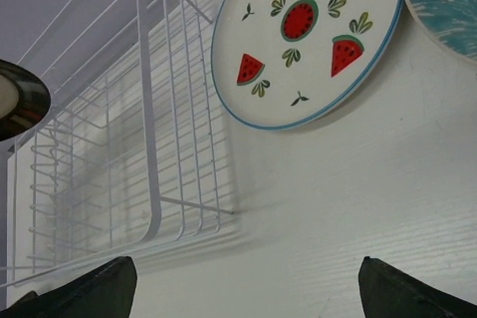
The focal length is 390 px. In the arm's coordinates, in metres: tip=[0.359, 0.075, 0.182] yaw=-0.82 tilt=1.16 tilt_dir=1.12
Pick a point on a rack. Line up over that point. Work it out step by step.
Rack: at (124, 163)
Going straight down, the gripper lands at: (406, 271)
Error right in the picture ≈ -0.367 m
Error up in the picture ≈ 0.151 m
Picture right, in the arm's axes = (cos(yaw), sin(yaw)) = (cos(-0.82), sin(-0.82)) = (0.682, -0.731)
Picture up, in the arm's axes = (-sin(yaw), cos(yaw)) = (0.731, 0.682)
Move = error right · picture right + error up · picture up = -0.367 · (0.682, -0.731) + 0.151 · (0.731, 0.682) = (-0.140, 0.371) m
Goal = tip + move = (0.359, 0.075) + (-0.140, 0.371) = (0.219, 0.446) m
Length of the move = √((-0.140)² + 0.371²) = 0.397 m
Lined up already (within 0.02 m)? 0.397 ≥ 0.02, so no
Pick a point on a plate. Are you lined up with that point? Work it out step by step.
Plate: at (300, 39)
Going straight down, the gripper lands at: (406, 271)
Error right in the picture ≈ -0.079 m
Error up in the picture ≈ 0.214 m
Picture right, in the arm's axes = (cos(yaw), sin(yaw)) = (cos(-0.82), sin(-0.82)) = (0.682, -0.731)
Picture up, in the arm's axes = (-sin(yaw), cos(yaw)) = (0.731, 0.682)
Move = error right · picture right + error up · picture up = -0.079 · (0.682, -0.731) + 0.214 · (0.731, 0.682) = (0.103, 0.204) m
Goal = tip + move = (0.359, 0.075) + (0.103, 0.204) = (0.462, 0.279) m
Length of the move = √(0.103² + 0.204²) = 0.229 m
Lined up (within 0.02 m)? 0.229 ≥ 0.02, so no
